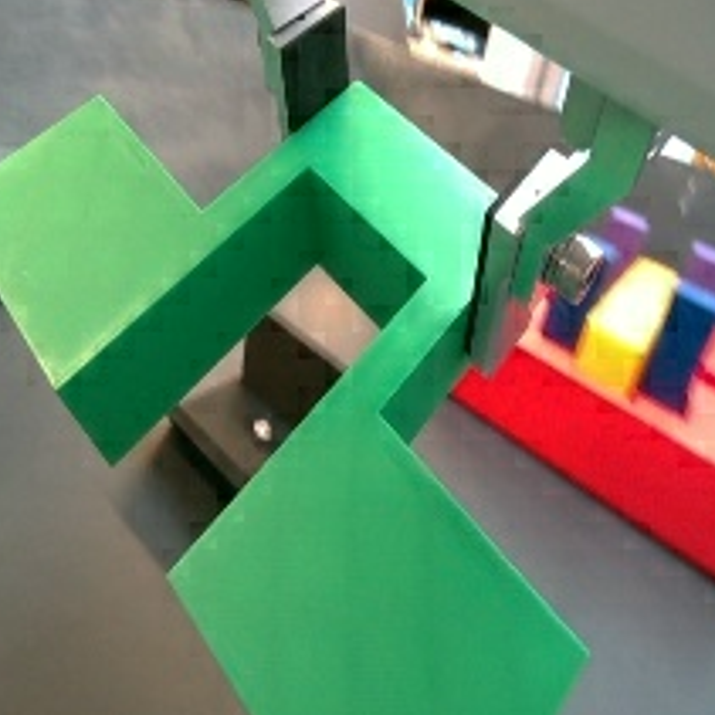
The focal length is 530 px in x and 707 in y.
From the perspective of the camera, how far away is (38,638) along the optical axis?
207 millimetres

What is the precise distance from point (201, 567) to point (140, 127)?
17.15 inches

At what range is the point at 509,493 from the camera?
33.7cm

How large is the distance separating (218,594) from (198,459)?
0.678 ft

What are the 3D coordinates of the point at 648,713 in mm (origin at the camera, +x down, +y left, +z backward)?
(125, -136, -241)

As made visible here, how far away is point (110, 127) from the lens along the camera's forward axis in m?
0.147

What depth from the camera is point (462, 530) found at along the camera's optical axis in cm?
9.9

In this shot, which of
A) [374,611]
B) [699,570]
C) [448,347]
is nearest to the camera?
[374,611]

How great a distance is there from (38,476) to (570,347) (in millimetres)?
332

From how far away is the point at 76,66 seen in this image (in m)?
0.437

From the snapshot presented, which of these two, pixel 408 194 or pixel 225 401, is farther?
pixel 225 401

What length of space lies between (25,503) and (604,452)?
1.084ft

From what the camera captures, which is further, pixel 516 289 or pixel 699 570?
pixel 699 570

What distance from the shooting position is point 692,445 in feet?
1.019

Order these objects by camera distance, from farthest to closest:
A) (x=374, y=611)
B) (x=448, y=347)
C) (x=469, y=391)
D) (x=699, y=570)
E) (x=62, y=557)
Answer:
(x=469, y=391) > (x=699, y=570) > (x=62, y=557) > (x=448, y=347) > (x=374, y=611)

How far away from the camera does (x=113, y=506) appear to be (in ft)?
0.855

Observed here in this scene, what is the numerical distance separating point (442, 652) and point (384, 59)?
0.730m

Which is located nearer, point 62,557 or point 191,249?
point 191,249

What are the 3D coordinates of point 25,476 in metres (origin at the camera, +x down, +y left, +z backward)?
(0.044, 0.164, -0.263)

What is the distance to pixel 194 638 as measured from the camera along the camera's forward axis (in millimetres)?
221

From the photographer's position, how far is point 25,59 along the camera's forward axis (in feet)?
1.340

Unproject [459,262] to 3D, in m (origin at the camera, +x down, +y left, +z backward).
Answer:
(-0.017, -0.024, -0.126)

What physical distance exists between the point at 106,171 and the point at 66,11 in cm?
39.4
